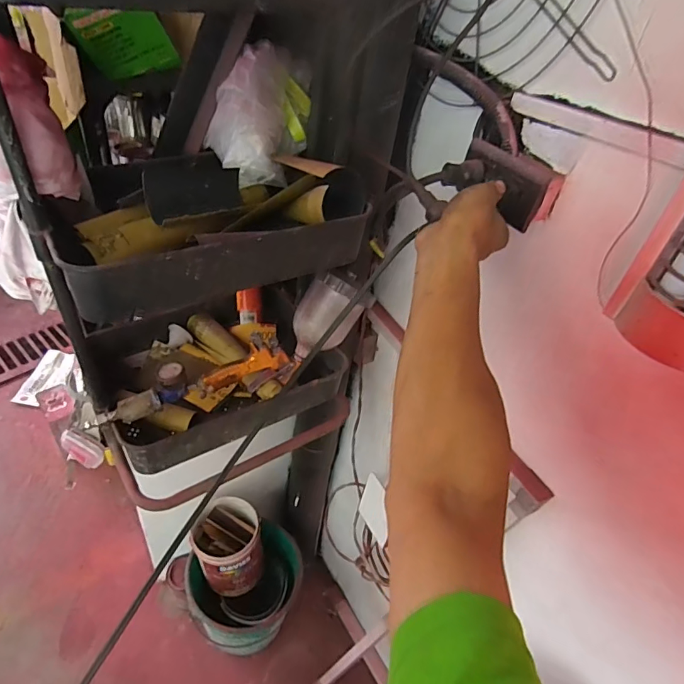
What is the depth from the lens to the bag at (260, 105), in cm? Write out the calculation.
Edge pixels: (262, 40), (261, 185)
Real span parallel to the image plane ≈ 20.9 cm
Apparent span = √((262 − 261)² + (185 − 40)²) = 145 px
Focal length ≈ 460 px
Distance = focal length × real span / apparent span = 460 × 20.9 / 145 = 66.3 cm
